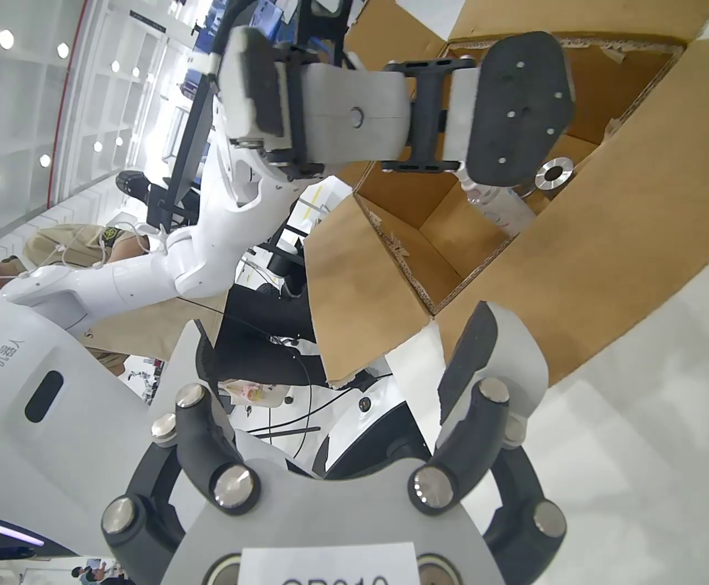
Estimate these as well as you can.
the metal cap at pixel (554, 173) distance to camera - 278 millimetres
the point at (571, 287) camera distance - 158 millimetres
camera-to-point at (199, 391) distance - 80 millimetres
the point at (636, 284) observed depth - 132 millimetres
